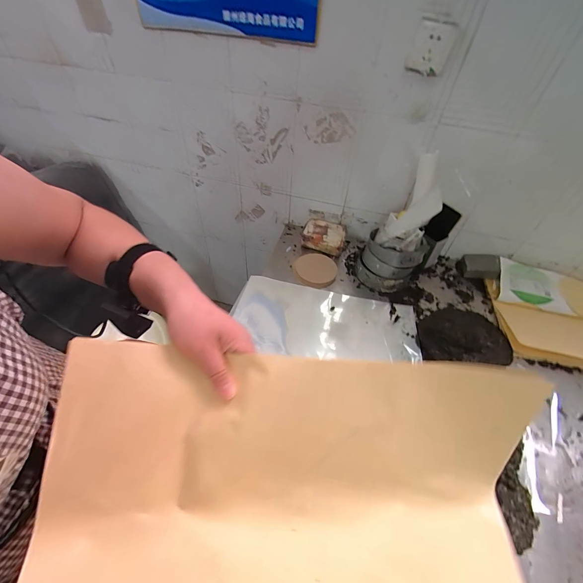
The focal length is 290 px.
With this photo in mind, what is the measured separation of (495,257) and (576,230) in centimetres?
20.3

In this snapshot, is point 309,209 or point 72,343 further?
point 309,209

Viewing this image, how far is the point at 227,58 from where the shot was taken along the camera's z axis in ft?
2.521

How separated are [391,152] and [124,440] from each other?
90.6 centimetres

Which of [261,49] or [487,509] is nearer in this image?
[487,509]

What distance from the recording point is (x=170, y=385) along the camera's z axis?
11.68 inches

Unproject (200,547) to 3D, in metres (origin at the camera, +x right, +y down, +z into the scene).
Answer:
(-0.089, 0.252, 0.283)

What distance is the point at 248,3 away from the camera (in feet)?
2.170

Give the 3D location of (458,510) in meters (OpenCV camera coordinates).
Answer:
(0.194, 0.255, 0.335)

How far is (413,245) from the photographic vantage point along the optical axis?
803 millimetres

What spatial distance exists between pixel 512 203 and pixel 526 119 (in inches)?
9.37

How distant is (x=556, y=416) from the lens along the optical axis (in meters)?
0.652

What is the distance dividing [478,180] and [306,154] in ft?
1.669

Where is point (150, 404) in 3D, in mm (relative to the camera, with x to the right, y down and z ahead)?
(-144, 116, 295)

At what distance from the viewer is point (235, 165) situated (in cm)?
99.3

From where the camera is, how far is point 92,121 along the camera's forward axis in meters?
1.020

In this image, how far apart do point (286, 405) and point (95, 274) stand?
291 millimetres

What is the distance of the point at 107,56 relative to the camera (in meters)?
0.853

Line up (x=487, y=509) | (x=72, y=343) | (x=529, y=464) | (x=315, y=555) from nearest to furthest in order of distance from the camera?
(x=72, y=343)
(x=315, y=555)
(x=487, y=509)
(x=529, y=464)

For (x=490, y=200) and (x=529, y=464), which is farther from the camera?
(x=490, y=200)

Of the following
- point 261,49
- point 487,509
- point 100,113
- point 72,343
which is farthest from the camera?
point 100,113

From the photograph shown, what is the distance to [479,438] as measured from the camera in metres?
0.330

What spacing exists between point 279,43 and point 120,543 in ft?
3.105
